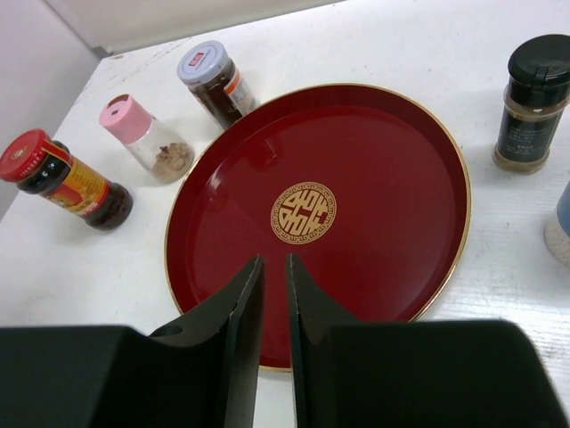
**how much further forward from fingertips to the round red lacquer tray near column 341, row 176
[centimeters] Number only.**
18

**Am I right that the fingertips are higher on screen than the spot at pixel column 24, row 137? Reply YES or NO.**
NO.

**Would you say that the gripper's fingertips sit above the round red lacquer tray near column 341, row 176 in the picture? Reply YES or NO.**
NO.

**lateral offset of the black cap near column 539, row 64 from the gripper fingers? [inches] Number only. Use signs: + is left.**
-6

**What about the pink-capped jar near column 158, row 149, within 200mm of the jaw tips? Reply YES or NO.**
NO.

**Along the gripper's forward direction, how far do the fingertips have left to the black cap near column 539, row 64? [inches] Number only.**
5

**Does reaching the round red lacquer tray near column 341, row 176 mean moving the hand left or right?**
right

